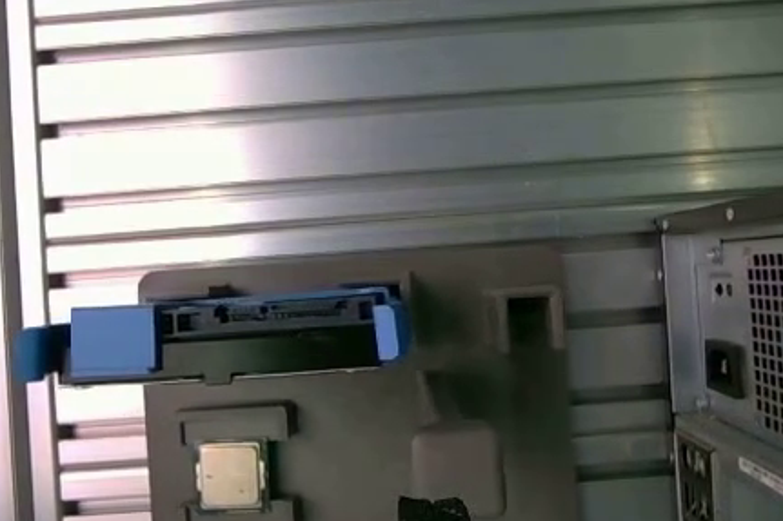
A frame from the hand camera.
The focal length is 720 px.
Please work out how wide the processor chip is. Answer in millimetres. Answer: 33 mm
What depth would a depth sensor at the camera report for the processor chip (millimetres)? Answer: 353 mm
